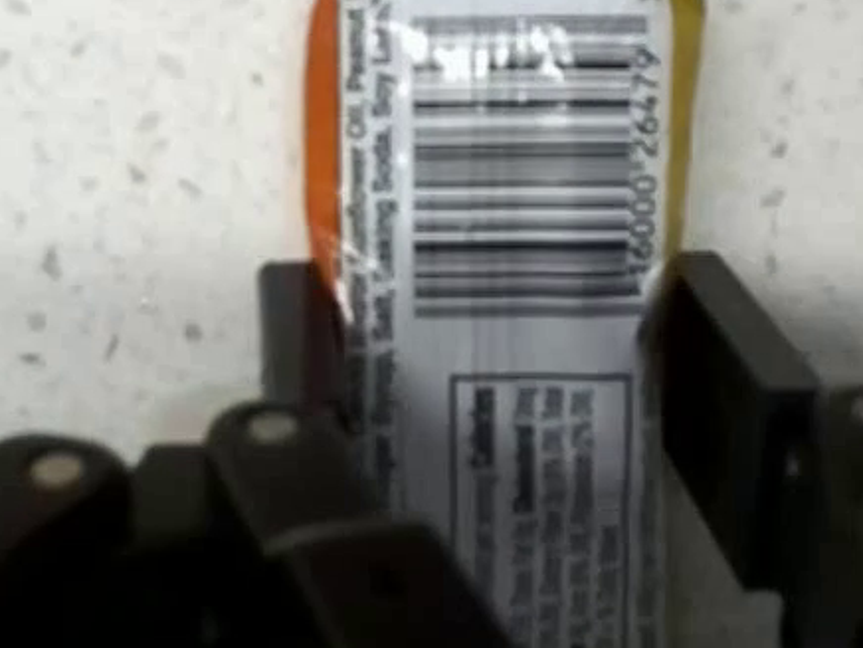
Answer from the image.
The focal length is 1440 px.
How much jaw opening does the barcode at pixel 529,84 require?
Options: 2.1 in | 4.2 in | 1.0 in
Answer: 1.0 in
